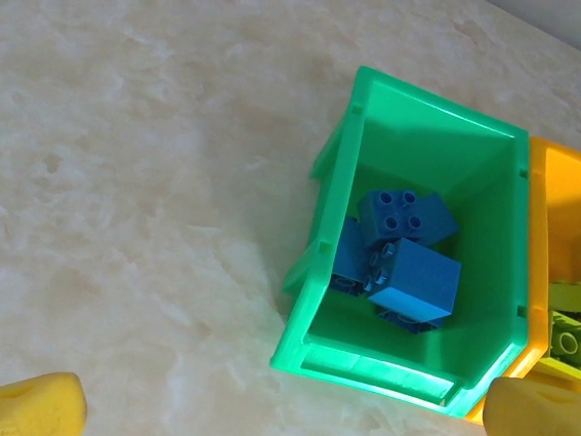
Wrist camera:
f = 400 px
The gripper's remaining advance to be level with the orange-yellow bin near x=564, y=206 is 21.7cm.
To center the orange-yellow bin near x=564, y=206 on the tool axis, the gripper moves 21.1cm to the right and 3.1cm down.
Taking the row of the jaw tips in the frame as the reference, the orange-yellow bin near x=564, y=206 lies above it.
